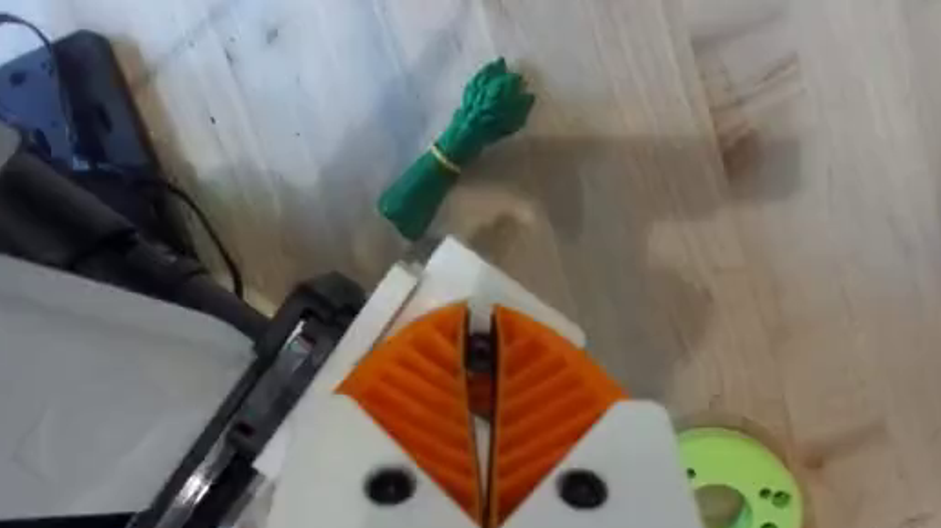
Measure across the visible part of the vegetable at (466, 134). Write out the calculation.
Actual size ≈ 9.8 cm
Opposite edges: (388, 220), (521, 75)
Apparent size = sqrt((521 - 388)^2 + (220 - 75)^2) = 197 px
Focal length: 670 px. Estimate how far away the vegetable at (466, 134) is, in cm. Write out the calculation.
Distance = focal length * actual size / apparent size = 670 * 9.8 / 197 = 33.3 cm
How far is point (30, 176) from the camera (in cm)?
19.2
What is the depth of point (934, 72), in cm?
32.1
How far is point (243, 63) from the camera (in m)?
0.362
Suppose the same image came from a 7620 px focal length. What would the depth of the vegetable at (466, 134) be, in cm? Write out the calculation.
Distance = focal length * actual size / apparent size = 7620 * 9.8 / 197 = 379.1 cm
